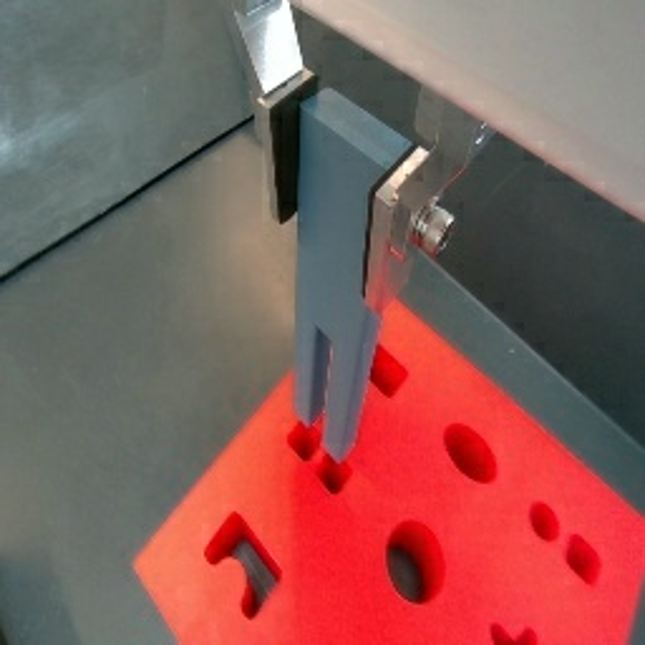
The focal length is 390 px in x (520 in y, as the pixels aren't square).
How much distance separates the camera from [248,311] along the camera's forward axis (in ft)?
1.195

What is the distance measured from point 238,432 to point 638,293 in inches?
12.33

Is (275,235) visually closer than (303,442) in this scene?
No

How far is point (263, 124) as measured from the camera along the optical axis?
0.129 metres

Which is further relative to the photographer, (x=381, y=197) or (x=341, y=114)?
(x=341, y=114)

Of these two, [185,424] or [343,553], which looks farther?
[185,424]

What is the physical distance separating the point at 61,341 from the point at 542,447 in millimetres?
387

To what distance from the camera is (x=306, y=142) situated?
0.135 meters

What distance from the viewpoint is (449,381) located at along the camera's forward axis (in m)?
0.286

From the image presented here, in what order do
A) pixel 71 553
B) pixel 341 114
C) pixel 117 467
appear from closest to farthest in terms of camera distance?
1. pixel 341 114
2. pixel 71 553
3. pixel 117 467

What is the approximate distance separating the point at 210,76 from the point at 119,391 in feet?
0.981

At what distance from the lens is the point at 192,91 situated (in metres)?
0.452

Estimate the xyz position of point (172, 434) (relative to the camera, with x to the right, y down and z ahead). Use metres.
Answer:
(-0.112, 0.066, 0.308)

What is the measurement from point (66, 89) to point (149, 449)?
0.941ft

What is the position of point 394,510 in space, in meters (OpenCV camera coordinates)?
(0.049, 0.087, 0.243)

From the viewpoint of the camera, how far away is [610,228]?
0.288m

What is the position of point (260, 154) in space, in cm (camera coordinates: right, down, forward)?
(-6.5, -14.9, 46.5)

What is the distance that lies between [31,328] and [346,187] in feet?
1.111

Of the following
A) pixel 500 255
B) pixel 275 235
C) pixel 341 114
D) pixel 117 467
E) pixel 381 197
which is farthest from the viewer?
pixel 275 235

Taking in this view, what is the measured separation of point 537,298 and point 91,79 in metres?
0.460

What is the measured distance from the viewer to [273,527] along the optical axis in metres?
0.235

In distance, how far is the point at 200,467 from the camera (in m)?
0.298

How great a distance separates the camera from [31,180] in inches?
14.68
